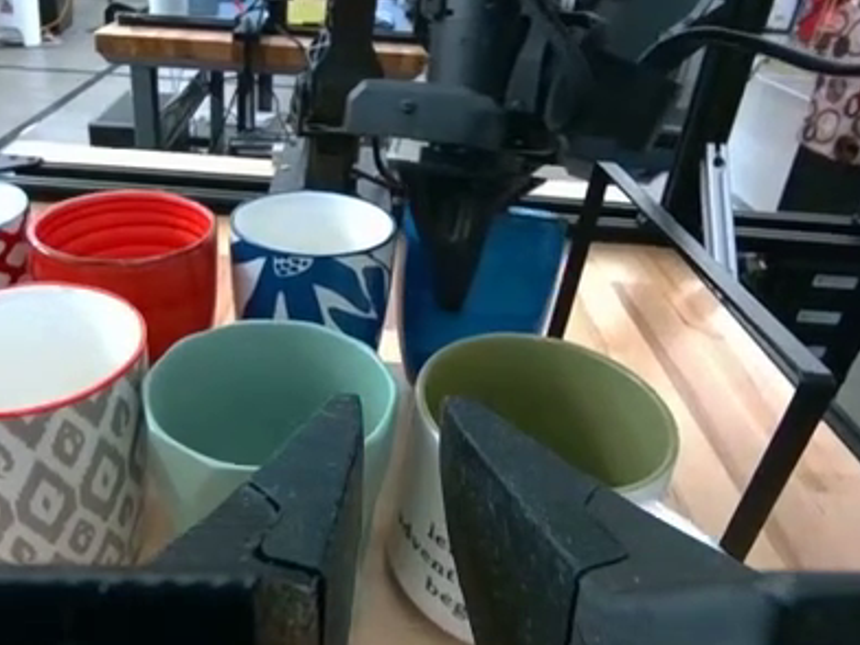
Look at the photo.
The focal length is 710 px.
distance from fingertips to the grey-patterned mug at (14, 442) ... 16.1 centimetres
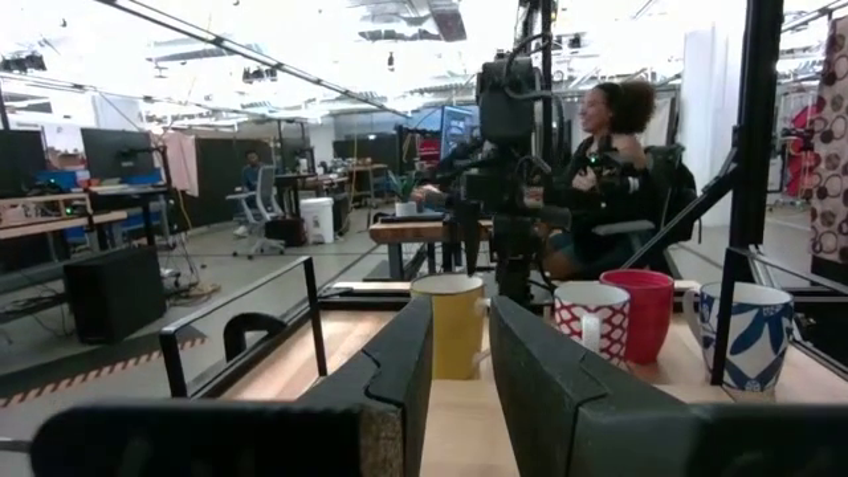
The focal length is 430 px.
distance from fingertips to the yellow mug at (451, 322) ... 39.3 centimetres
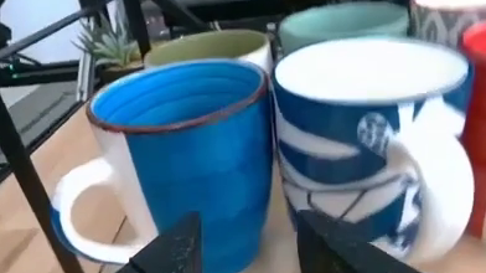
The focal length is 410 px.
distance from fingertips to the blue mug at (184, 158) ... 6.1 centimetres
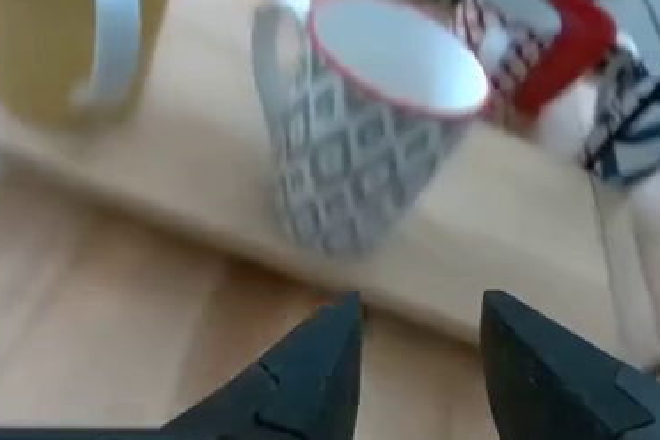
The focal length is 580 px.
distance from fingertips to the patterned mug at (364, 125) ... 12.7 centimetres
